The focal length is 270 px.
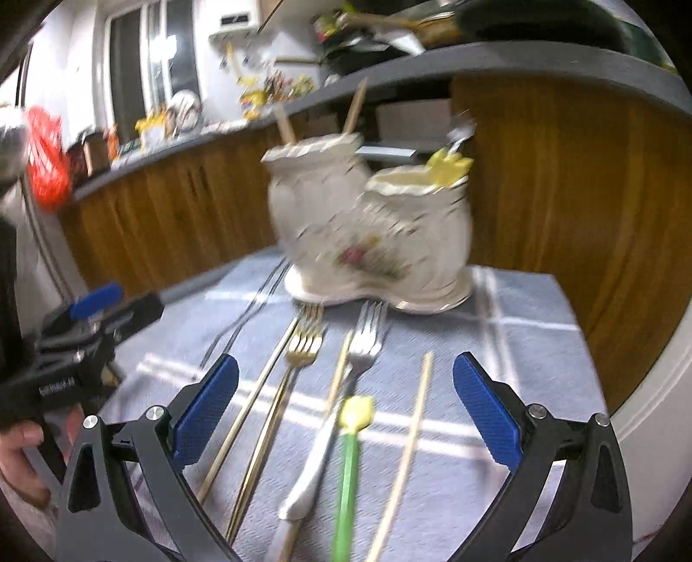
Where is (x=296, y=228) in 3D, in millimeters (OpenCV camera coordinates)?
(-37, -43, 203)

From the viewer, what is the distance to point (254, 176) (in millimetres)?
1199

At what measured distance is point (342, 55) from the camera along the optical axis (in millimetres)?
678

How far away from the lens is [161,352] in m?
0.228

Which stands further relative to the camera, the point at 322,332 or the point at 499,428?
the point at 322,332

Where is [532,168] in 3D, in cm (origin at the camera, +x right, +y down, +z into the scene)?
(25.9, -15.8, 27.2)

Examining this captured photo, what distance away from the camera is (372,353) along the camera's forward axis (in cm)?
20.8

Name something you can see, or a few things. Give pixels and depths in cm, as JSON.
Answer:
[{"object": "green stick", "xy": [350, 458], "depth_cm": 13.4}, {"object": "gold fork", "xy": [303, 342], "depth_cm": 22.6}, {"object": "silver fork", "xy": [368, 337], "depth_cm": 22.3}, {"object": "cloth", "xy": [510, 311], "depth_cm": 21.6}, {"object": "holder", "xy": [368, 234], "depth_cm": 19.8}]

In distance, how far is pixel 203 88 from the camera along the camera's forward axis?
4.008ft

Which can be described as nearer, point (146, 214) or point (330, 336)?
point (330, 336)

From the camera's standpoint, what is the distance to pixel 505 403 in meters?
0.069

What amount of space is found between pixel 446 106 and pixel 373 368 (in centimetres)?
41.3

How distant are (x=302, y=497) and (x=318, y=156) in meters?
0.223

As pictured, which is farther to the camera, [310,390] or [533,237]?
[533,237]

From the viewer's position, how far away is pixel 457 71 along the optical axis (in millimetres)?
270

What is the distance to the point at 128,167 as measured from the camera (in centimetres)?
82.5

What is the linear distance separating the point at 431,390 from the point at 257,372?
13.7cm

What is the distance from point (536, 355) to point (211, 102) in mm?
1882
